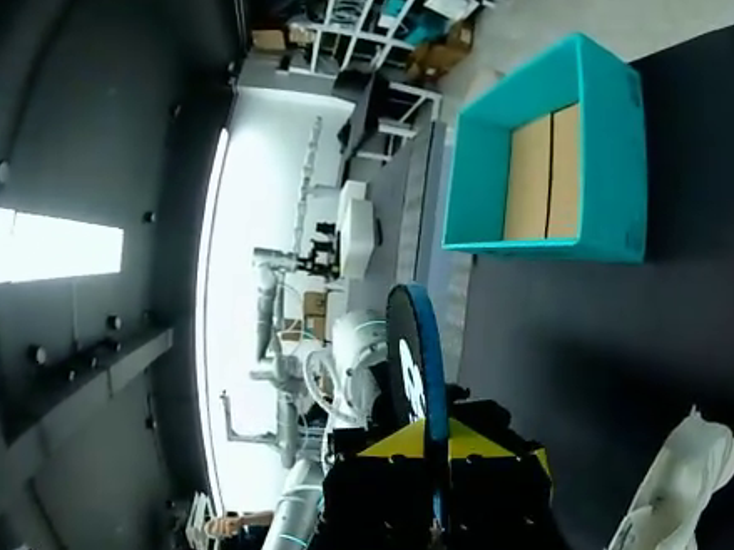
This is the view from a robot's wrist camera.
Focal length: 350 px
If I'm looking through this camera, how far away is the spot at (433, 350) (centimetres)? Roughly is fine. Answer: 11 cm
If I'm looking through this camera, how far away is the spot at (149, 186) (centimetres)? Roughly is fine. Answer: 389 cm
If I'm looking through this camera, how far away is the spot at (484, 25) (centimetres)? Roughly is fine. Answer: 253 cm
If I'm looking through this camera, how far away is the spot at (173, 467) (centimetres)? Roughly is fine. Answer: 435 cm
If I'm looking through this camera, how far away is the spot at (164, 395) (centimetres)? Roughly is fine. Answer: 434 cm
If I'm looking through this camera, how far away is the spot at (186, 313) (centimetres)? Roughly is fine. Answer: 441 cm
